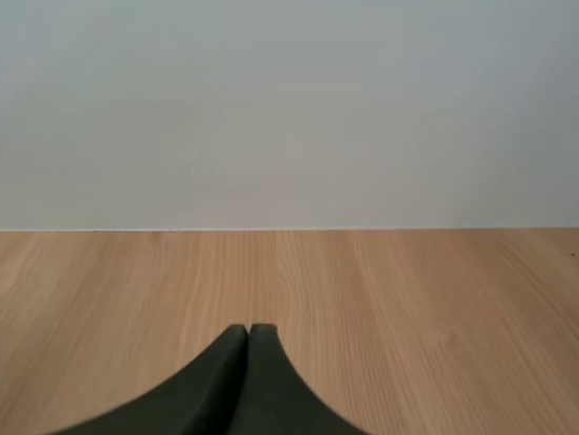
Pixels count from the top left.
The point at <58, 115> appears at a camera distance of 38 centimeters.
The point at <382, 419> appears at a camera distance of 27 centimeters.
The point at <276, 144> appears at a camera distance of 41 centimeters.
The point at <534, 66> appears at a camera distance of 38 centimeters.
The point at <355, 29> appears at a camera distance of 35 centimeters.
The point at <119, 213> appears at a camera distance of 44 centimeters.
